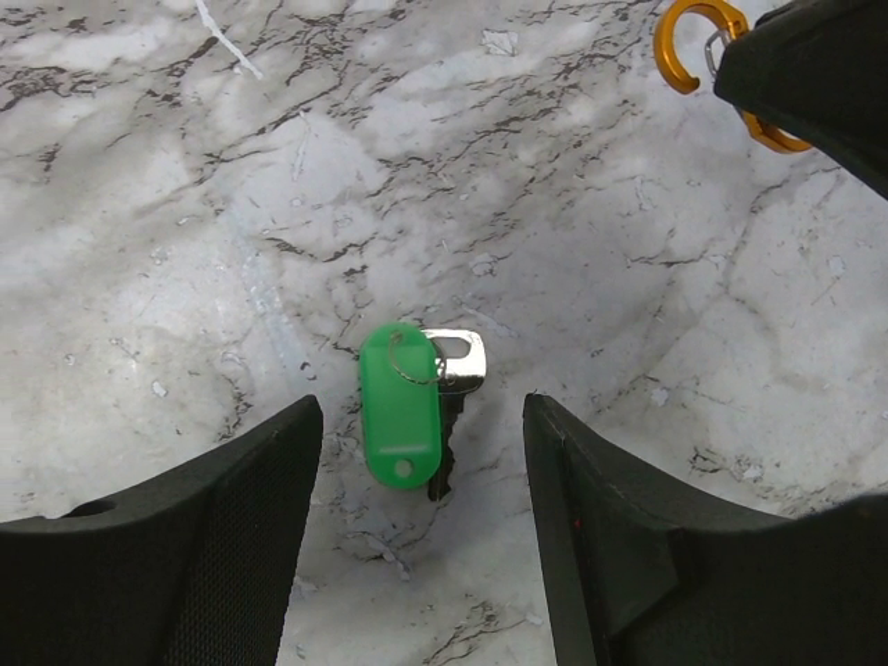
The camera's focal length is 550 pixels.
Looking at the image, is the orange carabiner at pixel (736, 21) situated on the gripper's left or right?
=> right
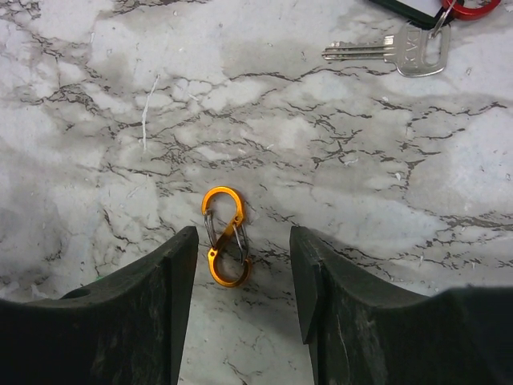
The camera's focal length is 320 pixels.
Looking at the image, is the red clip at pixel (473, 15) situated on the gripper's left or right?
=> right
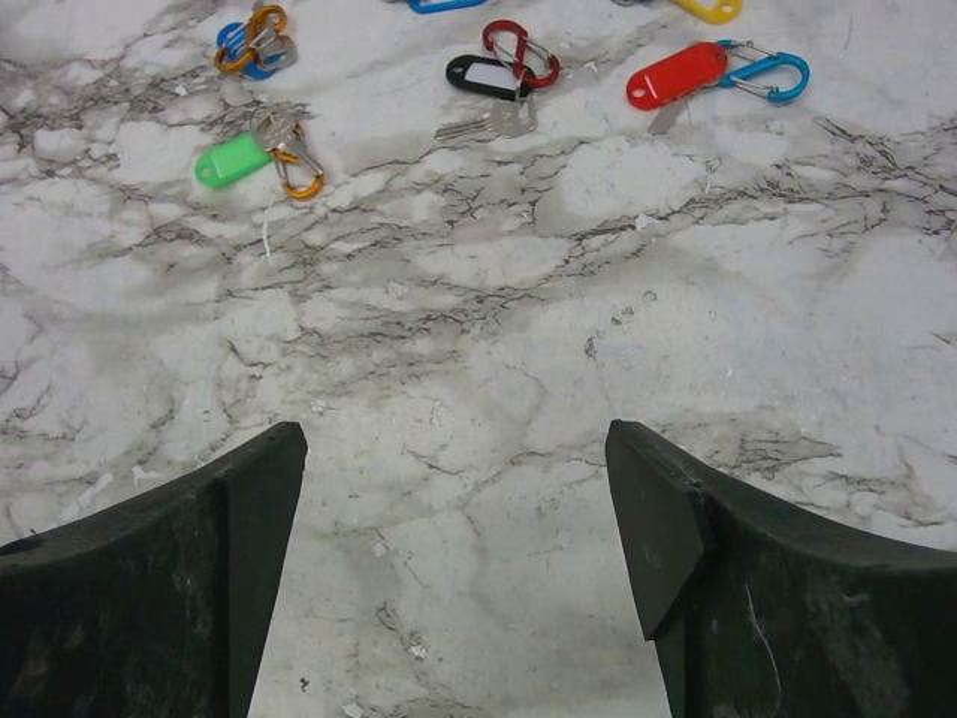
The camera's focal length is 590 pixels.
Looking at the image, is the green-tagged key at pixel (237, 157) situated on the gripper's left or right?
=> left
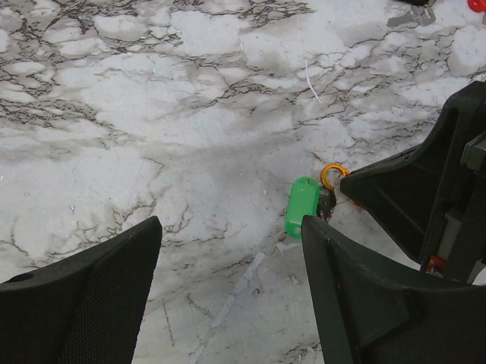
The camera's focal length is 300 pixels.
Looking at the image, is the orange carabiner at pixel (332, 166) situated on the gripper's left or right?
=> right
